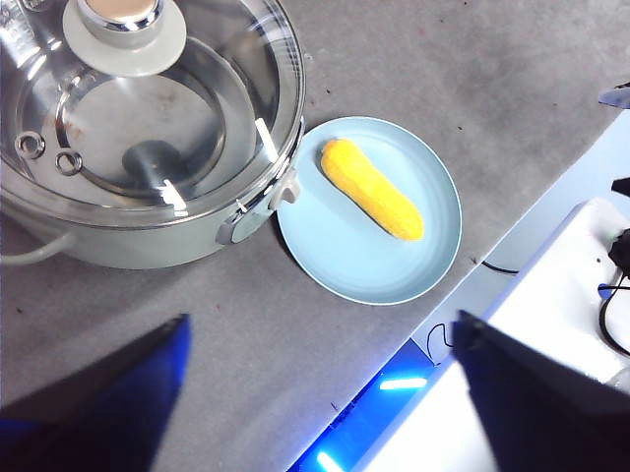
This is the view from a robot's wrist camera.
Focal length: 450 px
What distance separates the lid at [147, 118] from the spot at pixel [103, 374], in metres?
0.320 m.
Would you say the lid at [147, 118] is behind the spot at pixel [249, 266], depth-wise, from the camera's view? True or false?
False.
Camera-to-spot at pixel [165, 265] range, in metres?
0.359 m.
